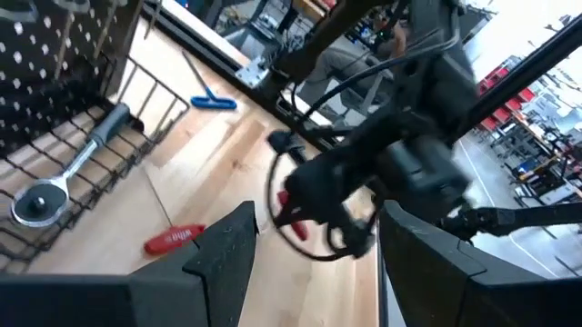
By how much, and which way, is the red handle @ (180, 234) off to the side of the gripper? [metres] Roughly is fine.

0.14 left

